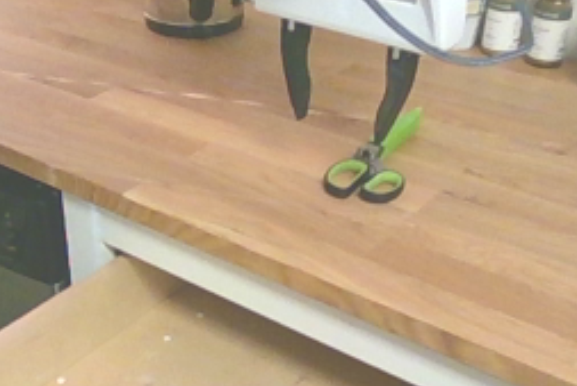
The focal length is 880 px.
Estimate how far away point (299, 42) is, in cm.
78.5
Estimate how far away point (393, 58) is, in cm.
72.7
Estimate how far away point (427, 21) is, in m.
0.683
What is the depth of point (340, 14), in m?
0.735
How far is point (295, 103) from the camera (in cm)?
82.0
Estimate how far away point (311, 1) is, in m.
0.749
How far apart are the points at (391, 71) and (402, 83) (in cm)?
1.6
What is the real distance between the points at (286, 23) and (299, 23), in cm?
1.5
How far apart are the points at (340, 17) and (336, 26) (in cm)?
1.0
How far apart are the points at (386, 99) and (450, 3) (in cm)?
10.6
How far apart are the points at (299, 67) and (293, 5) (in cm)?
5.9
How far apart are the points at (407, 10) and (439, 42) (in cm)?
3.6
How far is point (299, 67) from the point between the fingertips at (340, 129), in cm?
6.8
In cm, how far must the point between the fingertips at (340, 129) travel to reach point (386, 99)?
6.9
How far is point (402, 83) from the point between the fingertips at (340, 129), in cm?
8.5
